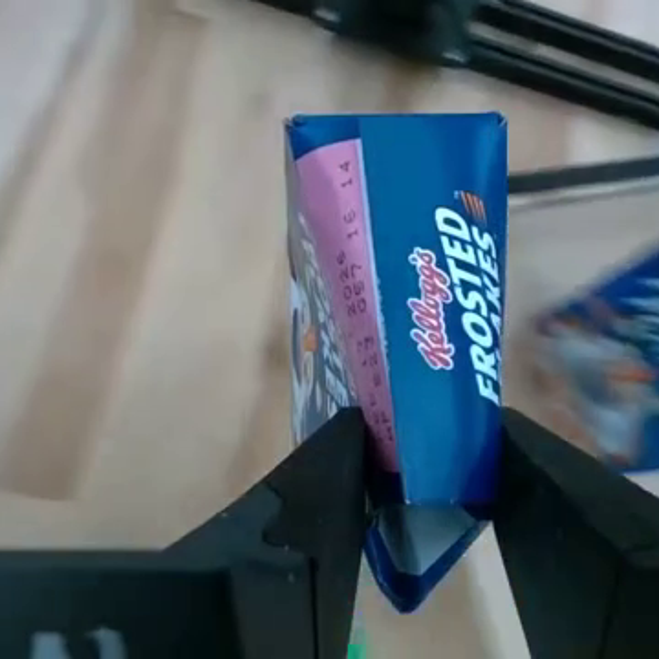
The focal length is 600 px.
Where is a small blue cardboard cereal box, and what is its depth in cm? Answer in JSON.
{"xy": [396, 174], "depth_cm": 9.6}
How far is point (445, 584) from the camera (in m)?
0.383
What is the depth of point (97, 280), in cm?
38.7
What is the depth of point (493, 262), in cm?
9.7
